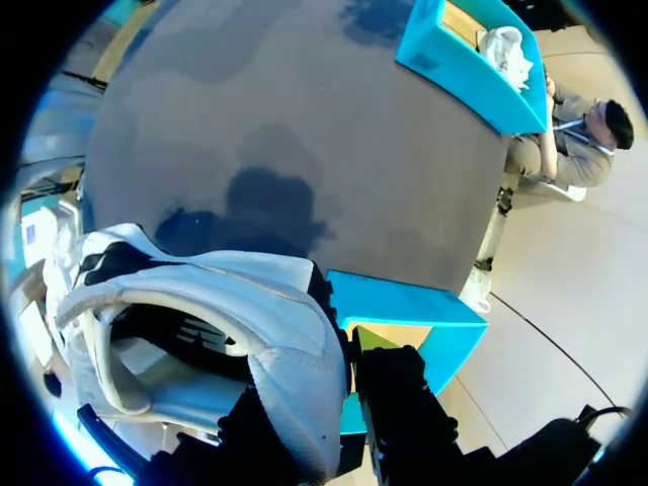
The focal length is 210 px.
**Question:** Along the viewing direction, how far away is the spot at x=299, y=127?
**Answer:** Roughly 0.285 m.

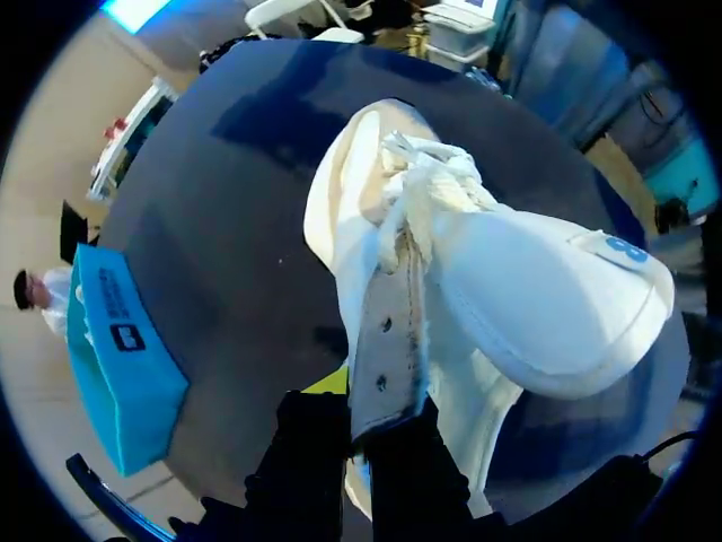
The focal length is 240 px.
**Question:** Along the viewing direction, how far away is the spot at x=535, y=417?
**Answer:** Roughly 0.187 m.

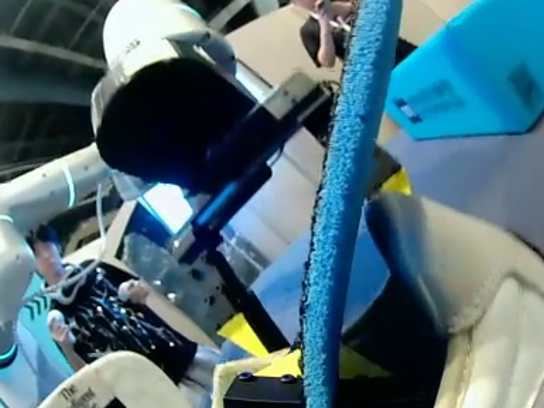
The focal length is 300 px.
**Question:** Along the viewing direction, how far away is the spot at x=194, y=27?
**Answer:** Roughly 0.189 m.

